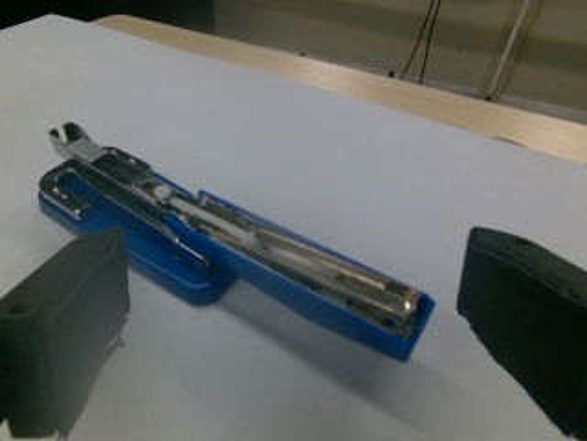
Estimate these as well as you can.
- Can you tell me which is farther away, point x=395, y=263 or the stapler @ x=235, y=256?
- point x=395, y=263
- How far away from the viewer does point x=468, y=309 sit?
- 9.7 cm
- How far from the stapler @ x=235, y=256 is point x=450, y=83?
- 137.6 cm
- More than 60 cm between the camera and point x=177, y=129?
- no
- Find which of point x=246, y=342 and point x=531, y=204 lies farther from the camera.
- point x=531, y=204
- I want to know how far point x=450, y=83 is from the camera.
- 134.5 cm
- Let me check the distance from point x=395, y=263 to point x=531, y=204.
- 9.7 cm
